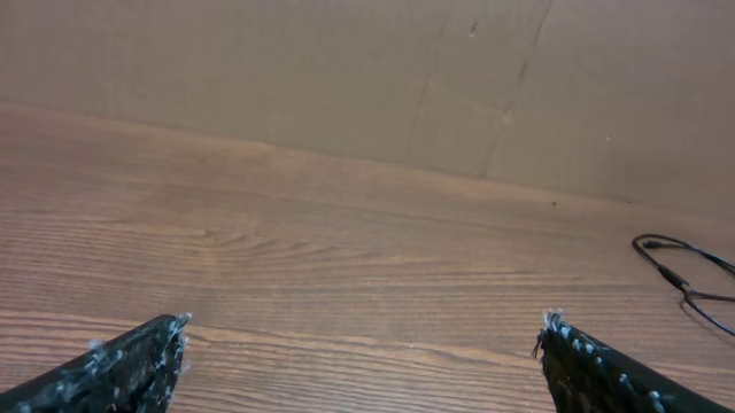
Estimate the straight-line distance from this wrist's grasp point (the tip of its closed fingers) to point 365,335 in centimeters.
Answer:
22.7

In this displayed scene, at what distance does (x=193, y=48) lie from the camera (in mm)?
532

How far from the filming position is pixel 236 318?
299mm

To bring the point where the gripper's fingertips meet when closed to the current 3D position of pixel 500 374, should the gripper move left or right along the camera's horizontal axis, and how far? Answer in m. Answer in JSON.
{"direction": "right", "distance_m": 0.109}

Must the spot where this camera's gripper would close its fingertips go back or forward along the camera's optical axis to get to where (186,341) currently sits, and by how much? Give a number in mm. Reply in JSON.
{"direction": "forward", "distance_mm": 176}

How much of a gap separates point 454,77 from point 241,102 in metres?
0.330

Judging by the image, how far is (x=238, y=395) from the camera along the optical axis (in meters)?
0.246

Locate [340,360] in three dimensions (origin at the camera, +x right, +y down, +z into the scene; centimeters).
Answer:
(-2.1, 11.7, 28.4)

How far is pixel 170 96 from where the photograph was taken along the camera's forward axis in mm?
562

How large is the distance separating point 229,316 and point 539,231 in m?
0.430

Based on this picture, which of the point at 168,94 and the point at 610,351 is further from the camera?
the point at 168,94

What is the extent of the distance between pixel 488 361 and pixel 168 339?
0.286m

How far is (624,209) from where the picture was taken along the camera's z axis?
67.0 centimetres

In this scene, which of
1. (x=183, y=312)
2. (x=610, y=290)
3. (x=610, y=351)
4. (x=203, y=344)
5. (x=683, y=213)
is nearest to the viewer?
(x=610, y=351)

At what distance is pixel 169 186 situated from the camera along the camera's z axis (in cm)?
44.1

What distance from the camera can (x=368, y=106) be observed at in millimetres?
589

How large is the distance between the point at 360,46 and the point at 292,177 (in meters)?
0.217

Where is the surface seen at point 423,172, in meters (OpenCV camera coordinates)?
(0.093, -0.059, 0.632)

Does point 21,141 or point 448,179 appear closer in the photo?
point 21,141

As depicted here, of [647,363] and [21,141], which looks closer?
[647,363]

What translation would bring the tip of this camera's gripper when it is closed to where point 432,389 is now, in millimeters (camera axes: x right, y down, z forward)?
(49, 103, 184)

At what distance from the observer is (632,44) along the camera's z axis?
0.569 meters

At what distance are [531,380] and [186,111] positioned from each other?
57.4 centimetres

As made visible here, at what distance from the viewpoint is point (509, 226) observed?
526 millimetres

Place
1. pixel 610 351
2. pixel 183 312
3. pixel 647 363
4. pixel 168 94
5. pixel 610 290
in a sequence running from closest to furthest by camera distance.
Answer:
pixel 610 351
pixel 183 312
pixel 647 363
pixel 610 290
pixel 168 94

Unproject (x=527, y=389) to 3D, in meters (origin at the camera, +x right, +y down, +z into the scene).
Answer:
(0.127, 0.146, 0.296)

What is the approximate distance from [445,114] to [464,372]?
0.420 metres
